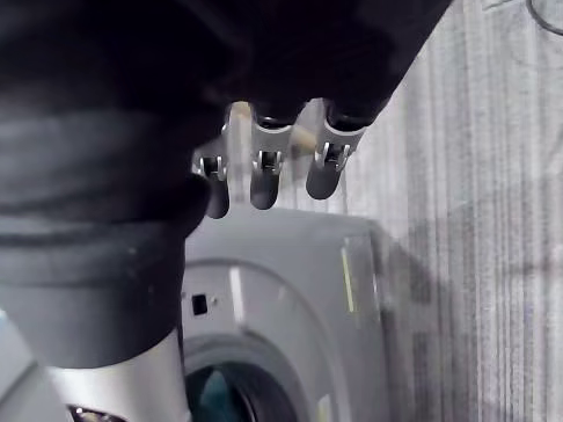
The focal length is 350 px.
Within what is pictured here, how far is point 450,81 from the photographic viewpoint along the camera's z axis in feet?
1.916

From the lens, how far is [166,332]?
62 millimetres

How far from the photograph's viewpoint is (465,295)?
56.8 centimetres

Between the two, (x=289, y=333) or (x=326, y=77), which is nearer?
(x=326, y=77)

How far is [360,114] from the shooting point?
0.432 feet

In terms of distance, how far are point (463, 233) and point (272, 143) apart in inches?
19.75

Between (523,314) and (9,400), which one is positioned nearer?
(9,400)

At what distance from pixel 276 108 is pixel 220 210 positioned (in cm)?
6.4

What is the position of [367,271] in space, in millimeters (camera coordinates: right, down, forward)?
(140, 101, 586)

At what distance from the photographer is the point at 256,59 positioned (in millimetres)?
75

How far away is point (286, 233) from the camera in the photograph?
1.314 ft

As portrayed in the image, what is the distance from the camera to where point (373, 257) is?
64.4 cm

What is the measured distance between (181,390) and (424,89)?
24.66 inches

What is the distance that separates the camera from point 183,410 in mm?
71

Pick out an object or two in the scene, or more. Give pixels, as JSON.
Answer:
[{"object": "teal cloth", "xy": [218, 420]}]

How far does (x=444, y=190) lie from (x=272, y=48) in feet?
1.865

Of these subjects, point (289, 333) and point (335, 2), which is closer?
point (335, 2)

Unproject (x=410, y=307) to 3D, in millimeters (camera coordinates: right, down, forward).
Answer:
(219, 166, 610)
